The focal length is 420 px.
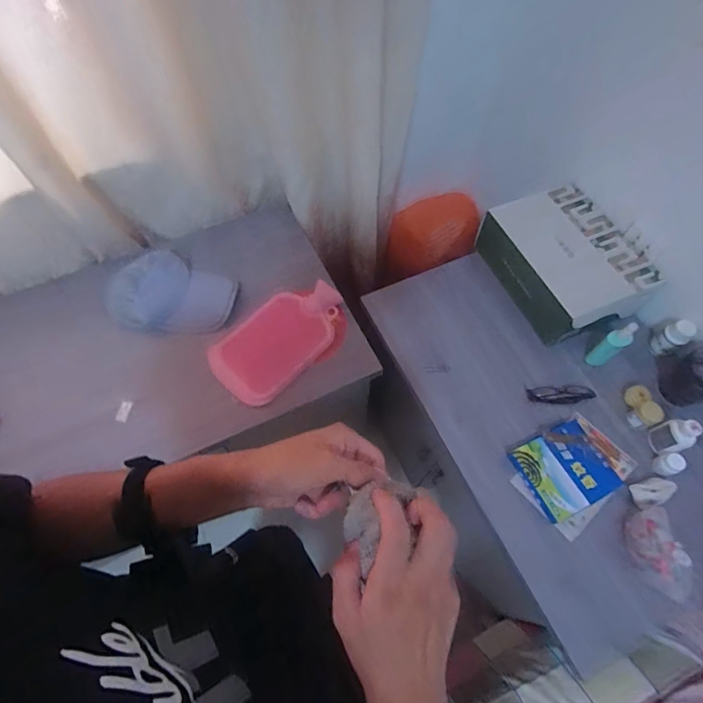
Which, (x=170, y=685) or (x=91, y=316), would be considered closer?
(x=170, y=685)

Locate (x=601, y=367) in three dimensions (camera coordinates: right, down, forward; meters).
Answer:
(0.558, 0.036, 0.945)

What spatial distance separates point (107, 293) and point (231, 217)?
0.352 m

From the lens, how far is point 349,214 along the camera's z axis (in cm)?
113.0

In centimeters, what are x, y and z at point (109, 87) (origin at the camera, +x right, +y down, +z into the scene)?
(-46.2, -50.4, 80.8)

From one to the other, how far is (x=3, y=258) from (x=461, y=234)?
4.058 ft

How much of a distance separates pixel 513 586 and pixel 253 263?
1.088 meters

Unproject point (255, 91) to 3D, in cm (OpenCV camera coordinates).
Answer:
(-19.6, -53.3, 86.5)

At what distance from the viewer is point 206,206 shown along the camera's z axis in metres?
1.053

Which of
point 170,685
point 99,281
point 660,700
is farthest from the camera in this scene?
point 99,281

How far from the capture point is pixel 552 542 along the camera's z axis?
33.39 inches

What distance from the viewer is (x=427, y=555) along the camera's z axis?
0.963 feet

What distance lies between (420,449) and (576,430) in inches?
17.20

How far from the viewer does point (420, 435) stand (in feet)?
3.900

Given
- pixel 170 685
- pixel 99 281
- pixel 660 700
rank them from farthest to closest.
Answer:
pixel 99 281, pixel 660 700, pixel 170 685

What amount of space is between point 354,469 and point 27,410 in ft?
2.976

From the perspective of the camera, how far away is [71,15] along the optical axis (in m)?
0.695

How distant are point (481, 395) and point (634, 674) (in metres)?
0.612

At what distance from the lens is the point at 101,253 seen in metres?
1.034

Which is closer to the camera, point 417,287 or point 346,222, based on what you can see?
point 417,287

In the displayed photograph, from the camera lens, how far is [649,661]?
84.7 centimetres

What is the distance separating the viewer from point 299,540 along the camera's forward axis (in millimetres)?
905

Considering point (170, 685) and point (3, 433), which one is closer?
point (170, 685)
